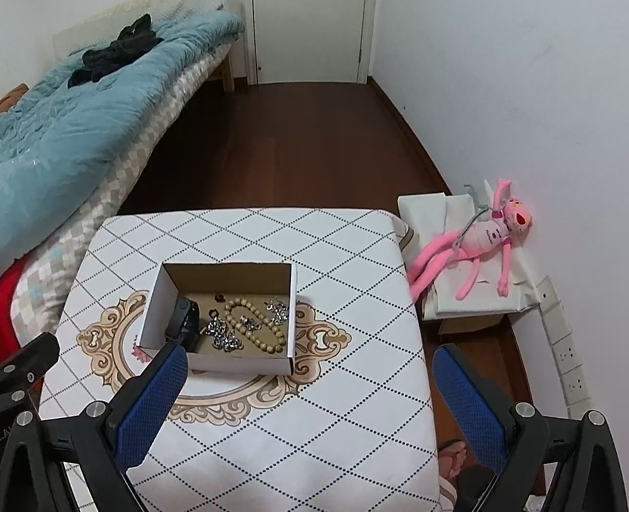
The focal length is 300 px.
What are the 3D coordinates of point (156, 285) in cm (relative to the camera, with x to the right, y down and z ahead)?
(-19.7, 3.6, 33.1)

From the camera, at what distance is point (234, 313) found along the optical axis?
38.4cm

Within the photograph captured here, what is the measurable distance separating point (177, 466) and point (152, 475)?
3.9cm

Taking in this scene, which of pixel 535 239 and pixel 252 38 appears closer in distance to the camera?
pixel 535 239

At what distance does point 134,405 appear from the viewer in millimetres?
66

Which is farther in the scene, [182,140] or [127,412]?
[182,140]

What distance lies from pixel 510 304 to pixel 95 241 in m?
0.995

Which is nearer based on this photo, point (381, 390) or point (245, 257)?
point (381, 390)

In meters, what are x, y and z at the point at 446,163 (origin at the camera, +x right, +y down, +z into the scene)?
(0.563, -0.393, 1.130)

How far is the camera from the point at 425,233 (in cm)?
81.9

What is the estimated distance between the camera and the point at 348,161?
1.358 meters

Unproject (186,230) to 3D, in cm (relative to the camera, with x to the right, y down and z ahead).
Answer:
(-22.0, -4.4, 47.5)

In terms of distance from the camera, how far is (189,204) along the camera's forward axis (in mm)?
1155

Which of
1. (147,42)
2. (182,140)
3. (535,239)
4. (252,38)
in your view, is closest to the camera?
(535,239)

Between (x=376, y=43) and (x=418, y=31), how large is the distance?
0.747 m

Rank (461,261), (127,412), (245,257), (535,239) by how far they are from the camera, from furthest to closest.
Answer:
1. (461,261)
2. (535,239)
3. (245,257)
4. (127,412)

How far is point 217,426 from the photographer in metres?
0.293

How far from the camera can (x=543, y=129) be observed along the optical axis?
1.802 ft

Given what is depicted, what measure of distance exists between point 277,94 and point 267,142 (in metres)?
0.674

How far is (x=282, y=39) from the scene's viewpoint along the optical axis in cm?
170.2

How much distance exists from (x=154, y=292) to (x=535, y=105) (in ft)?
3.081

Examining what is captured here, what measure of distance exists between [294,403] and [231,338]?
0.115m

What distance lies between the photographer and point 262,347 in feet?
1.152
